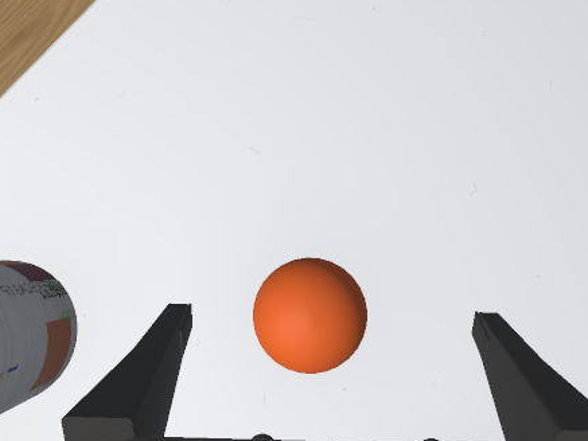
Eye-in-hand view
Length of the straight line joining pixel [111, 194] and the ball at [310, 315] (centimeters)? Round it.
10 cm
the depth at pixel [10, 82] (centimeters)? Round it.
104 cm
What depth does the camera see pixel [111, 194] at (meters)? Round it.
0.23 m
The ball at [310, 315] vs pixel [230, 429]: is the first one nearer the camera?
yes
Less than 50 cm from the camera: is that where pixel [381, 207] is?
yes
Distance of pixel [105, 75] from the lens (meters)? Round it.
0.23 m
